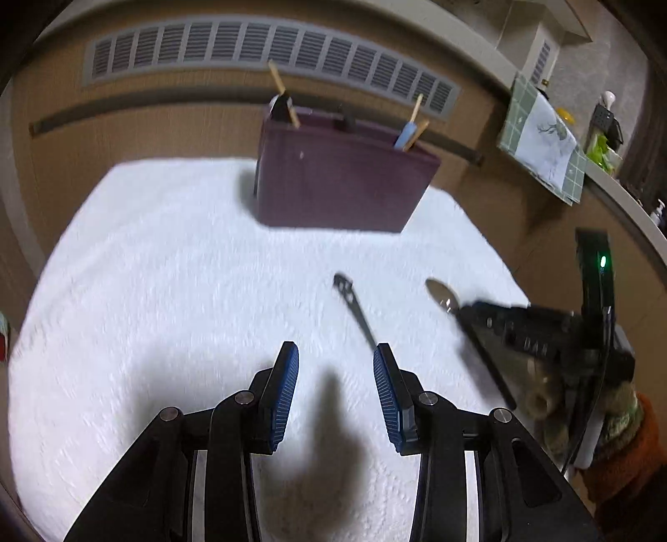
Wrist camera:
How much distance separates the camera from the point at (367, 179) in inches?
Approximately 9.1 inches.
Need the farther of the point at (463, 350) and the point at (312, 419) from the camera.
The point at (463, 350).
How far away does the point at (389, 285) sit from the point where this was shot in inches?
Approximately 9.4 inches.
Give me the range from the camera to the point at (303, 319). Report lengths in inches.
Approximately 7.4 inches.
